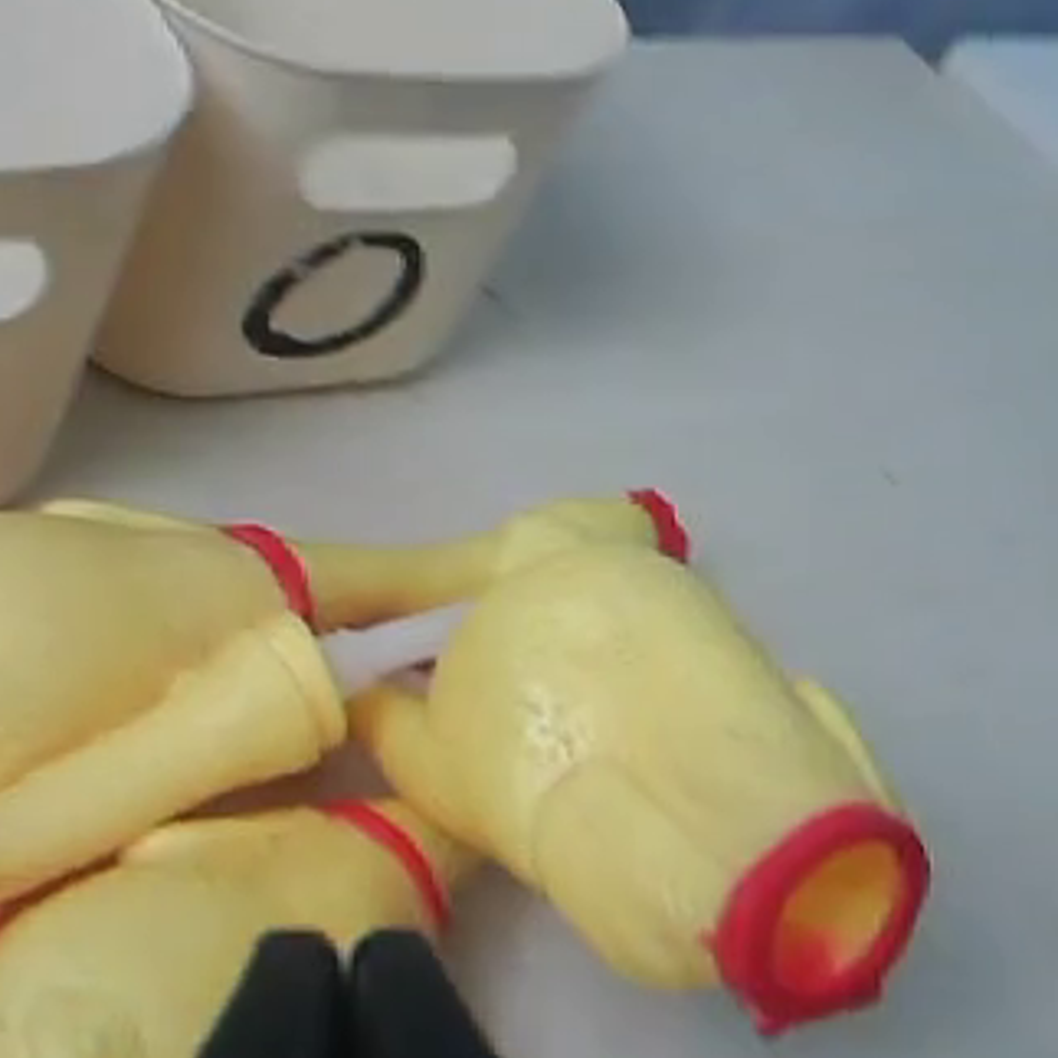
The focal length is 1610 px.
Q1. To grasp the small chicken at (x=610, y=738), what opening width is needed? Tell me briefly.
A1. Approximately 71 mm.

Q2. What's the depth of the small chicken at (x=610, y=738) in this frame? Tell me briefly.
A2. 349 mm, roughly.

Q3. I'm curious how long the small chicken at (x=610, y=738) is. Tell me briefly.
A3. Approximately 120 mm.

